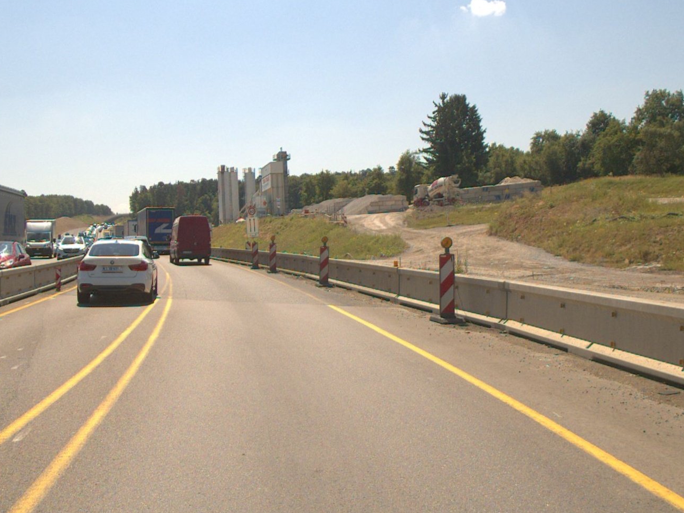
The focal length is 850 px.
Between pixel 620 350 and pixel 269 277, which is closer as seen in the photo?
pixel 620 350

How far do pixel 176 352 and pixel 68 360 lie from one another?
1455mm

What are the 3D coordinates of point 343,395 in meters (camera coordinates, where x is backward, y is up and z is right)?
(-8.45, -1.30, 0.01)

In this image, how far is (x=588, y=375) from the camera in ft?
31.5

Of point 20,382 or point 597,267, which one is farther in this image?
point 597,267

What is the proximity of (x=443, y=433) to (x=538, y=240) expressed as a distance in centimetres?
4686

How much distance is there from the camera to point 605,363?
10.6 m

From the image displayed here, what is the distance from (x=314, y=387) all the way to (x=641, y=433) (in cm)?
331

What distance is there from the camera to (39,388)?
347 inches

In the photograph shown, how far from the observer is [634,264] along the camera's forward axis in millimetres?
40381

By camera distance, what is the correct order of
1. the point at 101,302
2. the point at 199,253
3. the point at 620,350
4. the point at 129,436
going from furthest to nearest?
the point at 199,253 → the point at 101,302 → the point at 620,350 → the point at 129,436

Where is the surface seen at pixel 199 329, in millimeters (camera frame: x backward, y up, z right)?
(-14775, -1204, -2495)

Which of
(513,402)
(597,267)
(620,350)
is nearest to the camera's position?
(513,402)

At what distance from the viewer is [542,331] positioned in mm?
12603

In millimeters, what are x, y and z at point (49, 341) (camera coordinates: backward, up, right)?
(-12909, -1252, -4499)

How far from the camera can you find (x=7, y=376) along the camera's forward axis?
965 centimetres

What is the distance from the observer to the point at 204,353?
11515mm

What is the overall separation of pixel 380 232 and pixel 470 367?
213ft

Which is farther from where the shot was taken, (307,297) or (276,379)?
(307,297)

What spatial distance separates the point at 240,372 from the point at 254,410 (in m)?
2.12

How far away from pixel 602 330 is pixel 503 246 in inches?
1685

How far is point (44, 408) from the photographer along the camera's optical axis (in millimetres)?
7807

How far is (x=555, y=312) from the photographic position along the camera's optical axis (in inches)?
486
